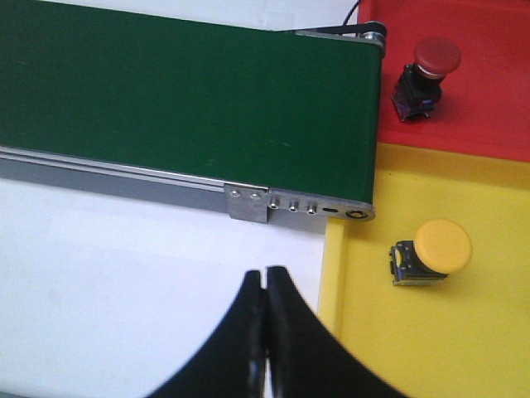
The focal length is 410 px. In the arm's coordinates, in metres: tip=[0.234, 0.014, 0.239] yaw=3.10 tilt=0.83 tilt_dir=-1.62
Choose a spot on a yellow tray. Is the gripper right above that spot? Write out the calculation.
Yellow tray: at (451, 339)
Going straight down, the gripper lands at: (269, 364)
Offset right in the image ≈ 0.143 m
Offset up in the image ≈ 0.016 m
Image right, in the arm's axes = (cos(yaw), sin(yaw)) = (cos(3.10), sin(3.10)) = (-0.999, 0.042)
Image up, in the arm's axes = (-sin(yaw), cos(yaw)) = (-0.042, -0.999)
Move = offset right × image right + offset up × image up = 0.143 × (-0.999, 0.042) + 0.016 × (-0.042, -0.999) = (-0.144, -0.010) m
Goal = tip + move = (0.234, 0.014) + (-0.144, -0.010) = (0.090, 0.004) m
Length of the move = √((-0.144)² + (-0.010)²) = 0.144 m
Lined up (within 0.02 m)? 0.144 ≥ 0.02, so no
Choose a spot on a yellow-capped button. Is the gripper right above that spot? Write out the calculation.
Yellow-capped button: at (442, 244)
Going straight down, the gripper lands at: (269, 364)
Offset right in the image ≈ 0.117 m
Offset up in the image ≈ 0.067 m
Image right, in the arm's axes = (cos(yaw), sin(yaw)) = (cos(3.10), sin(3.10)) = (-0.999, 0.042)
Image up, in the arm's axes = (-sin(yaw), cos(yaw)) = (-0.042, -0.999)
Move = offset right × image right + offset up × image up = 0.117 × (-0.999, 0.042) + 0.067 × (-0.042, -0.999) = (-0.120, -0.062) m
Goal = tip + move = (0.234, 0.014) + (-0.120, -0.062) = (0.114, -0.048) m
Length of the move = √((-0.120)² + (-0.062)²) = 0.135 m
Lined up (within 0.02 m)? 0.135 ≥ 0.02, so no
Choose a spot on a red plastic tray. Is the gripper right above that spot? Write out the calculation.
Red plastic tray: at (481, 118)
Going straight down, the gripper lands at: (269, 364)
Offset right in the image ≈ 0.214 m
Offset up in the image ≈ 0.221 m
Image right, in the arm's axes = (cos(yaw), sin(yaw)) = (cos(3.10), sin(3.10)) = (-0.999, 0.042)
Image up, in the arm's axes = (-sin(yaw), cos(yaw)) = (-0.042, -0.999)
Move = offset right × image right + offset up × image up = 0.214 × (-0.999, 0.042) + 0.221 × (-0.042, -0.999) = (-0.223, -0.212) m
Goal = tip + move = (0.234, 0.014) + (-0.223, -0.212) = (0.011, -0.198) m
Length of the move = √((-0.223)² + (-0.212)²) = 0.308 m
Lined up (within 0.02 m)? 0.308 ≥ 0.02, so no
